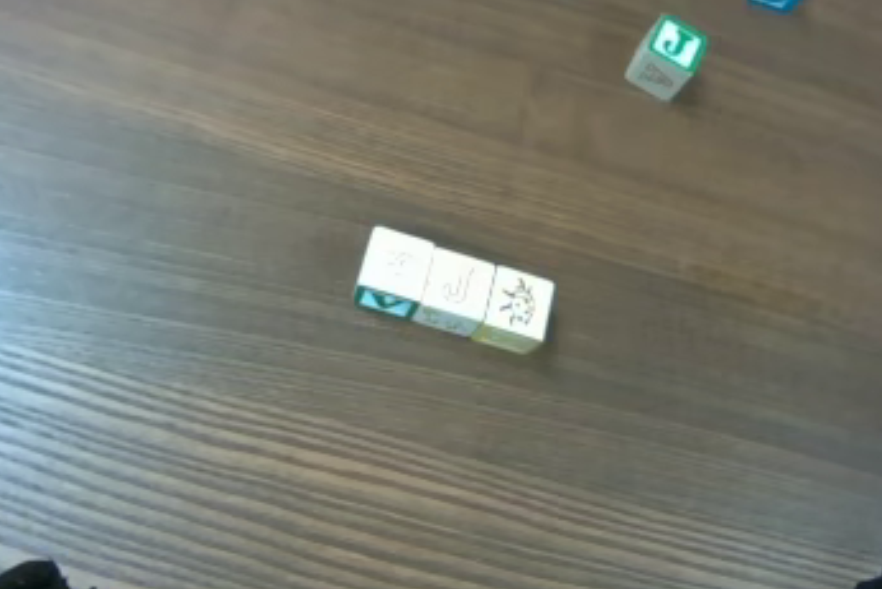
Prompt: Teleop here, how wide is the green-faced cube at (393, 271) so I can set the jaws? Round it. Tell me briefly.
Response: Approximately 3 centimetres.

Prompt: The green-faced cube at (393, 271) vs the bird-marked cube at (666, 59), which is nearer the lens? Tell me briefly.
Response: Should be the green-faced cube.

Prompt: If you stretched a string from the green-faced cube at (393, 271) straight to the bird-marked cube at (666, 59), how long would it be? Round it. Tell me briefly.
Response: It's about 20 centimetres.

